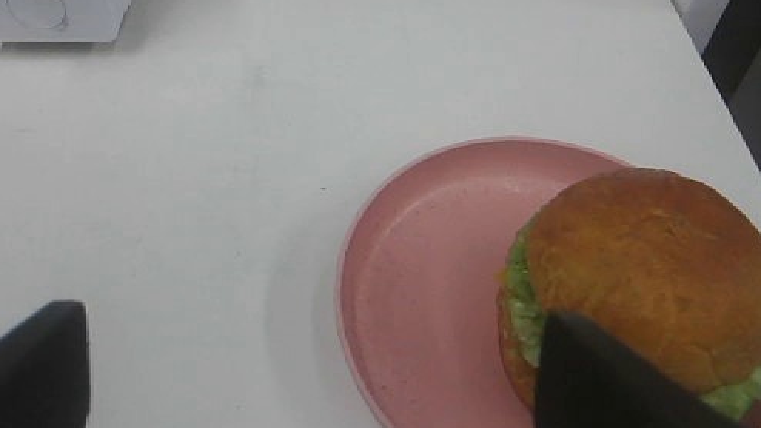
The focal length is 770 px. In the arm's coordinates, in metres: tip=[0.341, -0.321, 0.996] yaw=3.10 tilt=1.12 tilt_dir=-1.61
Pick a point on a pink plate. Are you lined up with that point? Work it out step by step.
Pink plate: at (422, 310)
Where the gripper would land if lowered straight down: below the picture
Gap right in the picture ≈ 0.058 m
Gap up in the picture ≈ 0.152 m
Picture right, in the arm's axes = (cos(yaw), sin(yaw)) = (cos(3.10), sin(3.10)) = (-0.999, 0.042)
Picture up, in the arm's axes = (-sin(yaw), cos(yaw)) = (-0.042, -0.999)
Move = gap right * picture right + gap up * picture up = 0.058 * (-0.999, 0.042) + 0.152 * (-0.042, -0.999) = (-0.064, -0.149) m
New position = tip + move = (0.341, -0.321) + (-0.064, -0.149) = (0.277, -0.470) m
Length of the move = sqrt((-0.064)^2 + (-0.149)^2) = 0.162 m
Lined up (within 0.02 m)? 0.162 >= 0.02, so no
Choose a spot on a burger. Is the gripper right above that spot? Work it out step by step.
Burger: at (644, 273)
Where the gripper would land if lowered straight down: below the picture
Gap right in the picture ≈ 0.129 m
Gap up in the picture ≈ 0.112 m
Picture right, in the arm's axes = (cos(yaw), sin(yaw)) = (cos(3.10), sin(3.10)) = (-0.999, 0.042)
Picture up, in the arm's axes = (-sin(yaw), cos(yaw)) = (-0.042, -0.999)
Move = gap right * picture right + gap up * picture up = 0.129 * (-0.999, 0.042) + 0.112 * (-0.042, -0.999) = (-0.134, -0.106) m
New position = tip + move = (0.341, -0.321) + (-0.134, -0.106) = (0.207, -0.427) m
Length of the move = sqrt((-0.134)^2 + (-0.106)^2) = 0.171 m
Lined up (within 0.02 m)? 0.171 >= 0.02, so no
